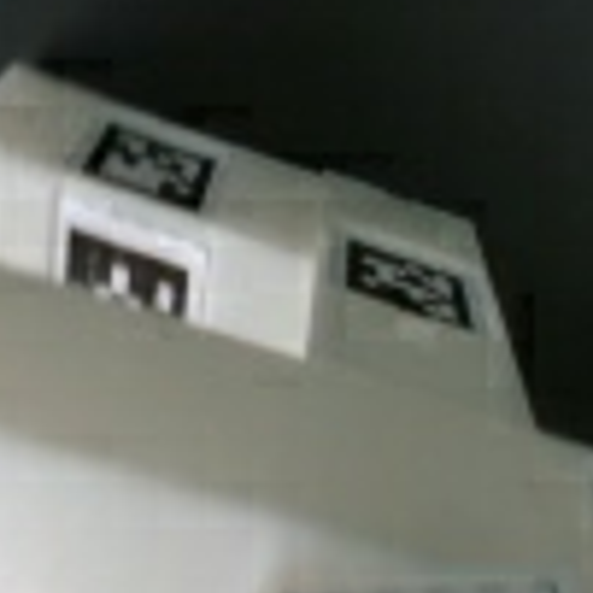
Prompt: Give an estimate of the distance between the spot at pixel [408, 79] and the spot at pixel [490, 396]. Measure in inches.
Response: 2.4 inches.

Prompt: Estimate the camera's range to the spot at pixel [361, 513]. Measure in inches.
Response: 3.7 inches.

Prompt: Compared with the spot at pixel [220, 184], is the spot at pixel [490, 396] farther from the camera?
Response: Nope.

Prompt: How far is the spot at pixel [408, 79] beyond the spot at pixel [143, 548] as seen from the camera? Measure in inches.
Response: 3.5 inches.

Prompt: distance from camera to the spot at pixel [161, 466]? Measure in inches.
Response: 3.6 inches.

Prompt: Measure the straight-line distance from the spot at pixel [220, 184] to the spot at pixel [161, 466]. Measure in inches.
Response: 3.2 inches.

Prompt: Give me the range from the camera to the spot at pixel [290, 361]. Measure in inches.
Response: 4.5 inches.

